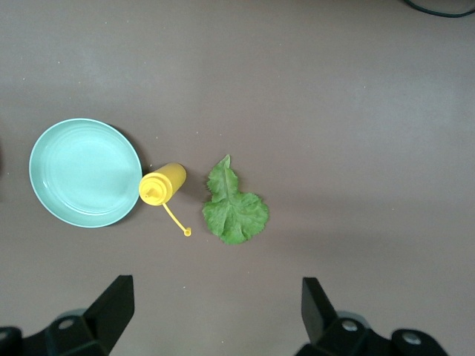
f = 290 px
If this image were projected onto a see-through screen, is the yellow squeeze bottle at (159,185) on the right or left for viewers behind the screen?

right

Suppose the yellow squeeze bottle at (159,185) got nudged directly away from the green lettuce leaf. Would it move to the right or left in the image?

left

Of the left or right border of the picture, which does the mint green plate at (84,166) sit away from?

right

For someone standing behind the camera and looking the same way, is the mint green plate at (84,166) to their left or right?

left

